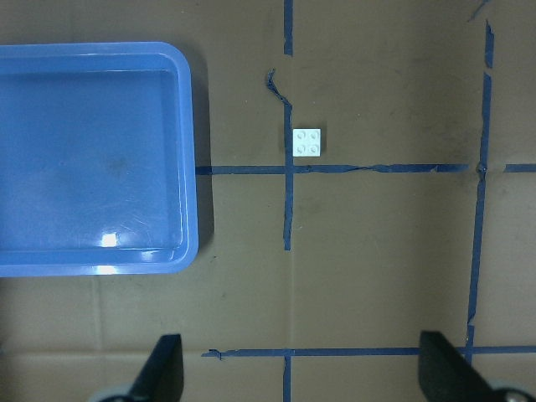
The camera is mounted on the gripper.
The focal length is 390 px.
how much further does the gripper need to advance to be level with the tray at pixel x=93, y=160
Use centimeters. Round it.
32 centimeters
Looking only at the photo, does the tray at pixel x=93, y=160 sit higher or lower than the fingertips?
higher
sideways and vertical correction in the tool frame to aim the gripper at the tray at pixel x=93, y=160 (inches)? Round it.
left: 9 inches and up: 3 inches
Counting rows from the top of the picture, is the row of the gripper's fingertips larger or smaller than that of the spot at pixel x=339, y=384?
smaller
